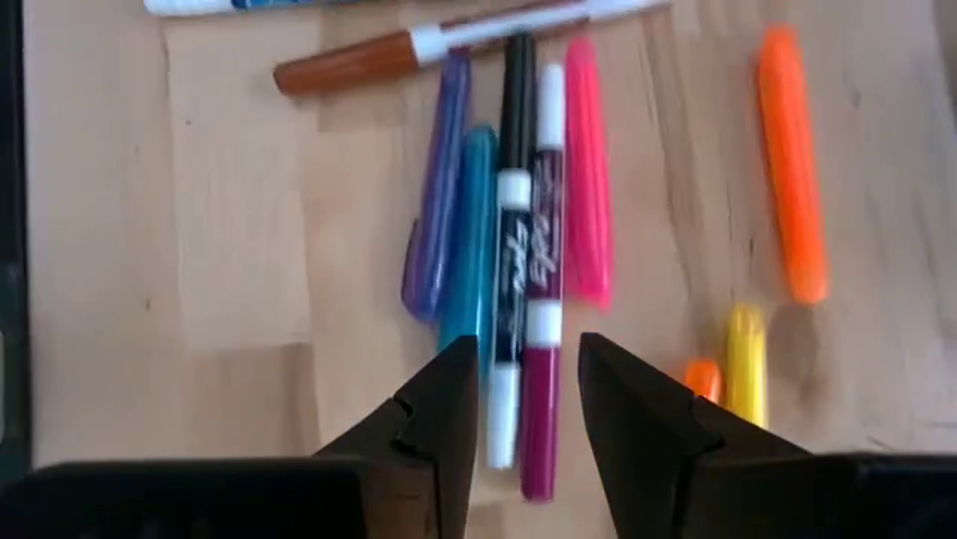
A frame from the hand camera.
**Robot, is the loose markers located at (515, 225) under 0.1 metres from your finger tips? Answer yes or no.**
Yes

